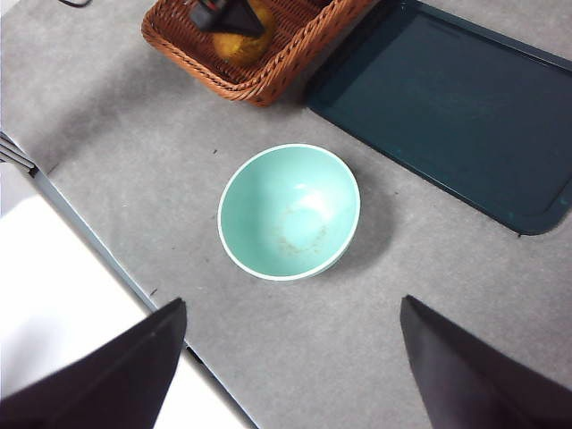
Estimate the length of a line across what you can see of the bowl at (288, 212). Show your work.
Real size ≈ 12.0 cm
Edge pixels: (217, 212), (359, 212)
Size in pixels = 359 − 217 = 142 px
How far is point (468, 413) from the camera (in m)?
0.08
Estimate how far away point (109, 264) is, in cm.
41.8
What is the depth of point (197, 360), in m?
0.36
